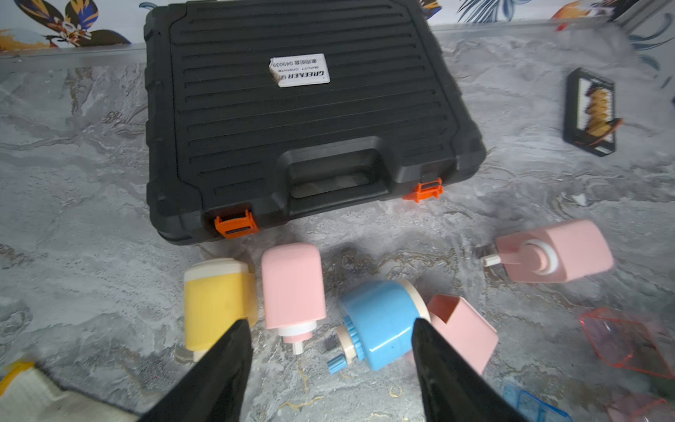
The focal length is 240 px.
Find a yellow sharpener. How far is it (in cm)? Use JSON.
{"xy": [221, 295], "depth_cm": 19.3}
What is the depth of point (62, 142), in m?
0.30
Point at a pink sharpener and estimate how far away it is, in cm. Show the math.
Position in the image: (294, 298)
Edges: (263, 302), (324, 296)
Apparent span = sqrt((324 - 263)^2 + (302 - 296)^2) = 61 px
Real span: about 5.2 cm
Distance from the camera = focal length * real span / apparent span = 240 * 5.2 / 61 = 20.5 cm
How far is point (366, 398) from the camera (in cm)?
25.2
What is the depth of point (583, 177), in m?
0.37
